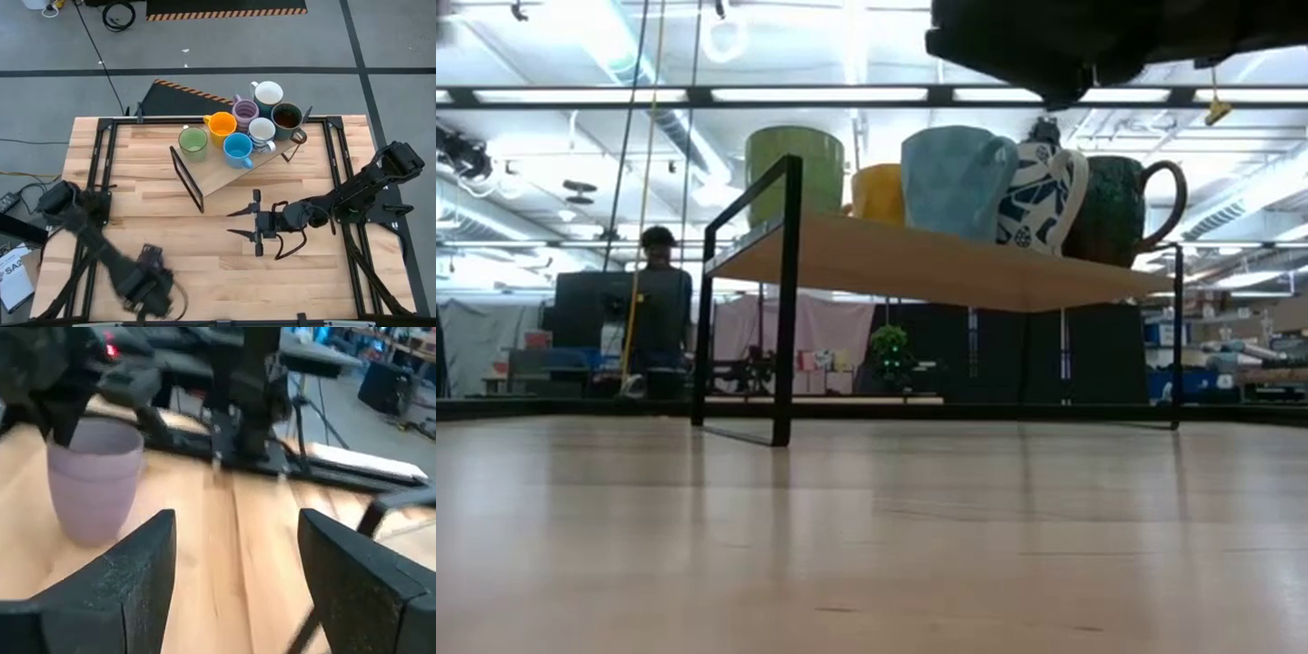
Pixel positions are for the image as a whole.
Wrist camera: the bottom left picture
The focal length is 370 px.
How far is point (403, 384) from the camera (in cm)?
433.1
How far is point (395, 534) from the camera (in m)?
0.237
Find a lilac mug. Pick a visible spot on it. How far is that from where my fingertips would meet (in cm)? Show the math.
Where the fingertips would meet: pixel (242, 522), depth ≈ 10.9 cm
Lilac mug: pixel (92, 485), depth ≈ 33.4 cm
Forward = object depth − fingertip depth = 33.4 − 10.9 = 22.5 cm
Right of the fingertips ≈ -11.3 cm
Down from the fingertips ≈ 0.5 cm
Total distance = √(forward² + right² + down²) = √(22.5² + (-11.3)² + 0.5²) = 25.2 cm
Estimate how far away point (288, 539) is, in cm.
45.6
